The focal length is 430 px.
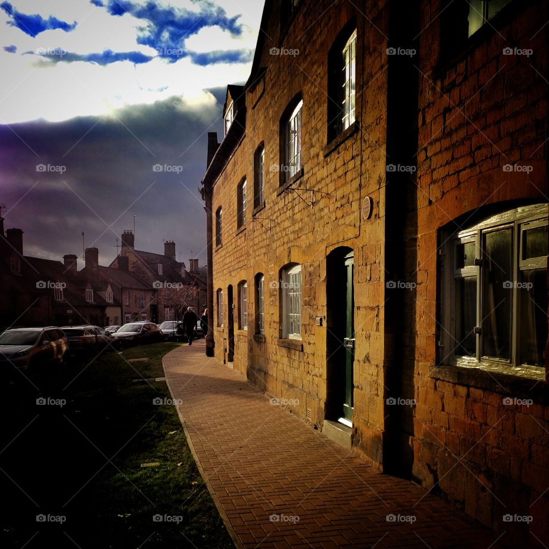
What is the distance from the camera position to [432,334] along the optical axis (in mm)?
4874

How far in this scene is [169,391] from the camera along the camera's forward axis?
438 inches

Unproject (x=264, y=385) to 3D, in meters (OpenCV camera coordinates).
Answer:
(-0.24, 2.73, 10.62)

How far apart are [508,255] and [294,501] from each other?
3302 mm

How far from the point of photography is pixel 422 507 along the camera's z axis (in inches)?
174

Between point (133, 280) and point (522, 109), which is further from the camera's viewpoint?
point (133, 280)

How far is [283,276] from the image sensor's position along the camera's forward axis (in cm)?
970

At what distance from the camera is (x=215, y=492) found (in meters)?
4.76

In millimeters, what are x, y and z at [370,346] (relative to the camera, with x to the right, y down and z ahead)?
(1280, 961, 5798)

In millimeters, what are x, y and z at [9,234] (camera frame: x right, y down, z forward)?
(-23922, -3626, 38915)

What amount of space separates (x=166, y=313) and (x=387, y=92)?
199ft

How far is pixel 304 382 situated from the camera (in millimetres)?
8105

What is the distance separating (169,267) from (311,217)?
190ft

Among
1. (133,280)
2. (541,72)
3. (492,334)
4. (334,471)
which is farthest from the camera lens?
(133,280)

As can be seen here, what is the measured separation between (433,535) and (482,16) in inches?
201

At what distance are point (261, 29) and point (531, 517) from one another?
11859mm

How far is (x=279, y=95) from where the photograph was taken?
32.2 ft

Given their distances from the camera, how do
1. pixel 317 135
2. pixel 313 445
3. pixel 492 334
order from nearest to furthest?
pixel 492 334 < pixel 313 445 < pixel 317 135

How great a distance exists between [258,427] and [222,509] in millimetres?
3231

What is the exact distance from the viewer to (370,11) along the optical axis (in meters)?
5.97

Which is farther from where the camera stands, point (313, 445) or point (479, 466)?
point (313, 445)

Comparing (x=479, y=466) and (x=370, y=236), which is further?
(x=370, y=236)

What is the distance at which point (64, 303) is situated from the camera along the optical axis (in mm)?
42618
